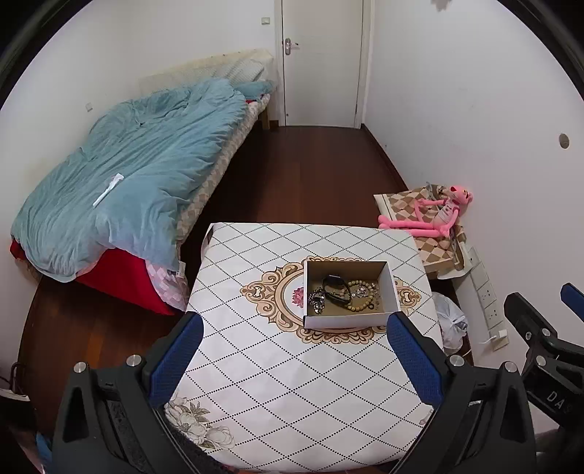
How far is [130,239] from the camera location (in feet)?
1.50

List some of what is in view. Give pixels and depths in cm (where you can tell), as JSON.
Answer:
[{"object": "diamond-patterned tablecloth", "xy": [277, 379], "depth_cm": 36.1}, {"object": "dark metal chain", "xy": [317, 300]}, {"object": "shallow white cardboard box", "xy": [349, 292], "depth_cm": 45.4}]

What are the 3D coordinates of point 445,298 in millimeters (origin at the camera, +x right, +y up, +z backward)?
(644, -218, -776)

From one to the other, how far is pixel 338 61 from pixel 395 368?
98.32 inches

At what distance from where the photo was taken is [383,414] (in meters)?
0.30

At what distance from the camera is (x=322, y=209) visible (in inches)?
52.71

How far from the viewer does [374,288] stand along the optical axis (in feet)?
1.57

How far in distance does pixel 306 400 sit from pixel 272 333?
0.15m

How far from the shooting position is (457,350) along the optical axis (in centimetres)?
67.7

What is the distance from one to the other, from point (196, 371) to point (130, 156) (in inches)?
38.38

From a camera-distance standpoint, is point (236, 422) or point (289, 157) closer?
point (236, 422)

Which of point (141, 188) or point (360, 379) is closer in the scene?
point (360, 379)

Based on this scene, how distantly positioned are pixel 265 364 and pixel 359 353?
0.603 ft

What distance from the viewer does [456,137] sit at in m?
0.76

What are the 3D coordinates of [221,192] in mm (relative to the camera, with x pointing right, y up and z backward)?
(-497, 381, -1461)

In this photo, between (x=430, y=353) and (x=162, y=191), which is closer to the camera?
(x=430, y=353)

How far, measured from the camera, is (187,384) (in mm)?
341

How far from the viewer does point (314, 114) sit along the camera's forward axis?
7.144 feet
